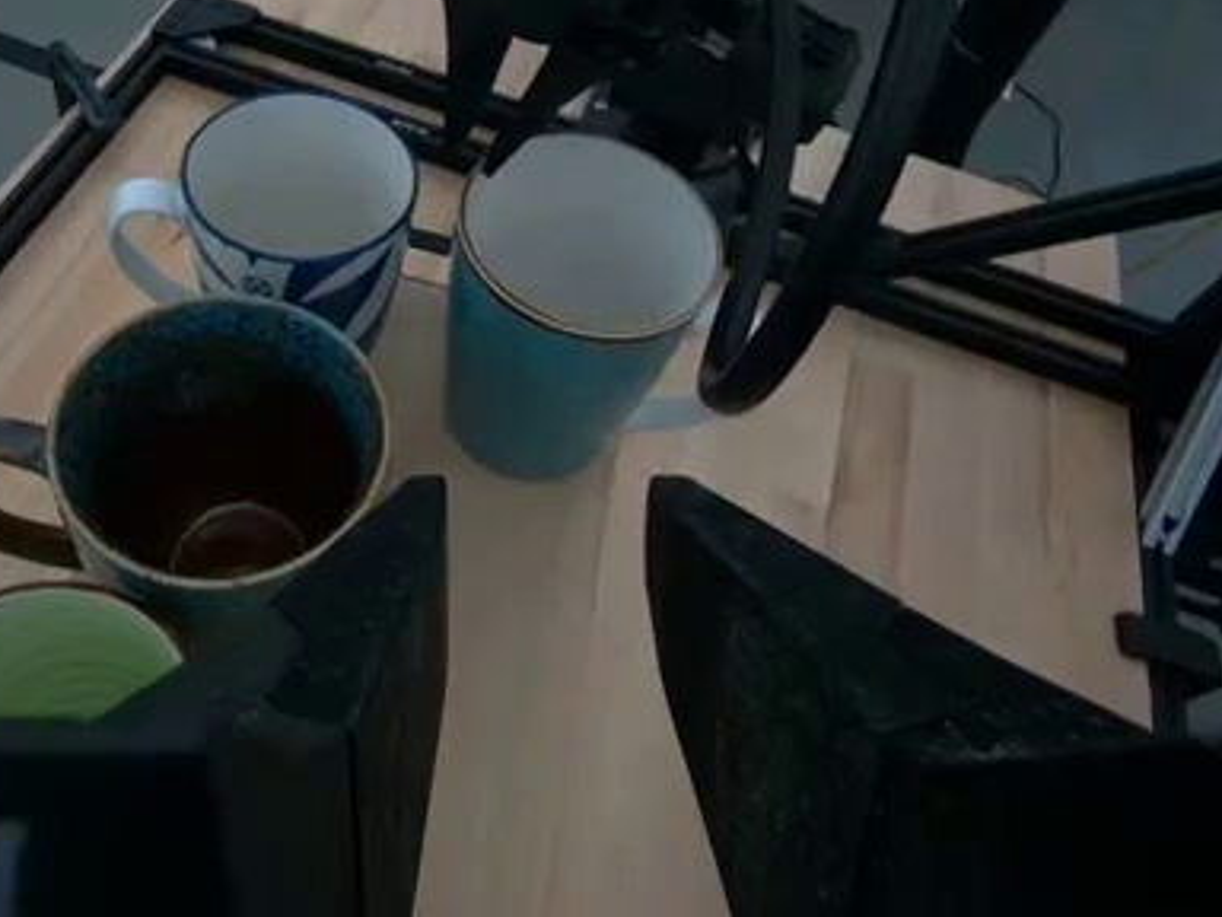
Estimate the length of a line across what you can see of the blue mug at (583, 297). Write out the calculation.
Real size ≈ 13.2 cm
Opposite edges: (567, 472), (598, 139)
Size in pixels = sqrt((598 - 567)^2 + (472 - 139)^2) = 334 px
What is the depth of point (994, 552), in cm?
62.0
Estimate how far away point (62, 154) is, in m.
0.69
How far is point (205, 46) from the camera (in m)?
0.77
